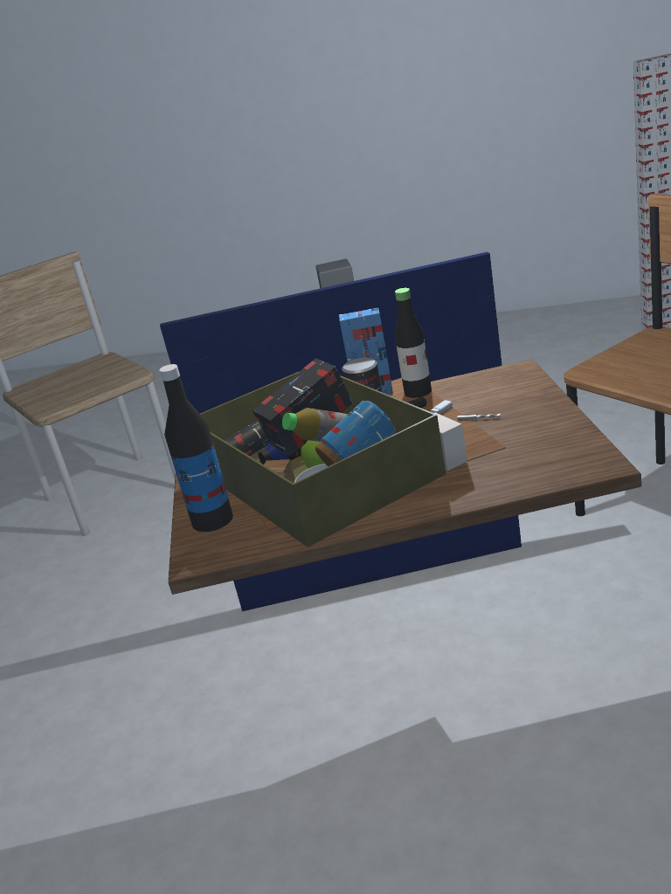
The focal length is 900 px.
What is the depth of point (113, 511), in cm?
325.7
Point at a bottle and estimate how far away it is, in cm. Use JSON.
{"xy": [312, 422], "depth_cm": 159.2}
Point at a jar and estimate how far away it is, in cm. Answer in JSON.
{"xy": [355, 433], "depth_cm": 155.2}
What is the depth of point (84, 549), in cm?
305.1
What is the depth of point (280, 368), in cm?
226.9
